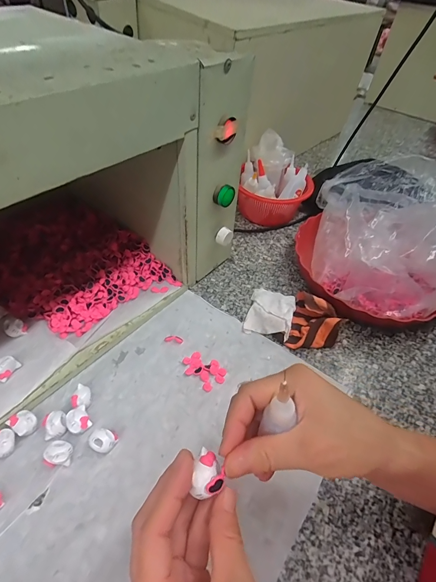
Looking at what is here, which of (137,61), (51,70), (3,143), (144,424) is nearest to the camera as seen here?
(3,143)

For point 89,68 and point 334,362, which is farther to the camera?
point 334,362

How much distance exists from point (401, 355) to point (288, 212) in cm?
30.7

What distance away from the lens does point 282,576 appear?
27.0 centimetres

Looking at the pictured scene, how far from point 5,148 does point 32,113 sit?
1.11 inches

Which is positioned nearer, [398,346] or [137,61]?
[137,61]

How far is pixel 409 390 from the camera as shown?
0.397m

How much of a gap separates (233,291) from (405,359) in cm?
25.7

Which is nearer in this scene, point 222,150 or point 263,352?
point 222,150

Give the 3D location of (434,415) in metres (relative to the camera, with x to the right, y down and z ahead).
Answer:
(0.260, 0.149, 0.377)

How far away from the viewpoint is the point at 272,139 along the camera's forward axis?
594mm

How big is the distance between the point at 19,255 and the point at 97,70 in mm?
319

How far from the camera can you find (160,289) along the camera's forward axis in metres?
0.454

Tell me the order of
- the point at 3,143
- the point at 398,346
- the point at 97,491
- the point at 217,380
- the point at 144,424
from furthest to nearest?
the point at 398,346 > the point at 217,380 > the point at 144,424 > the point at 97,491 > the point at 3,143

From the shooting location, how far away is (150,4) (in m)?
0.505

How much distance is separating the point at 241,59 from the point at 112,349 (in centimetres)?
35.7

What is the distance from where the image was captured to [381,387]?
1.301 feet

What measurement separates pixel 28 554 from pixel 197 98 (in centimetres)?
43.3

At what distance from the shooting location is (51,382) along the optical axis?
356mm

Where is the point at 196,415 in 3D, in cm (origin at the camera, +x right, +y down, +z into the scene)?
(-2.4, 14.1, 35.6)

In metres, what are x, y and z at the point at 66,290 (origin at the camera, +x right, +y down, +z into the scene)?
(-0.205, -0.001, 0.423)

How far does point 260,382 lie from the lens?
0.727 feet

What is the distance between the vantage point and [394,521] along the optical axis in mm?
302
